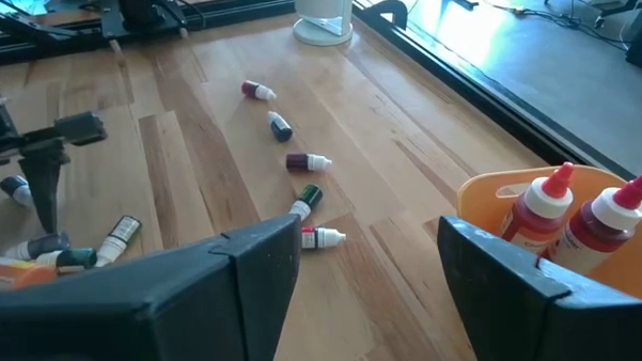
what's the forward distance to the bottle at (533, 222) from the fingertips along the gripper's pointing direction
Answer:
0.121 m.
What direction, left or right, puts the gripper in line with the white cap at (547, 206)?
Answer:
Right.
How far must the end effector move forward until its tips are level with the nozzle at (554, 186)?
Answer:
0.120 m.
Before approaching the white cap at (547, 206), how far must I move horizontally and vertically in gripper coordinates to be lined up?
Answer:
0.130 m right / 0.051 m down.
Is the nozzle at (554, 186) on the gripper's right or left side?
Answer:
Right.
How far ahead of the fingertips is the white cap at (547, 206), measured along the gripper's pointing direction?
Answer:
0.117 m.
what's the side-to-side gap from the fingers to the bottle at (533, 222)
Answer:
0.126 m right.
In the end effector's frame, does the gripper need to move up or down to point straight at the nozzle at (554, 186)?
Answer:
Down.
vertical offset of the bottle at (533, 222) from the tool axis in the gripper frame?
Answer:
0.066 m down.
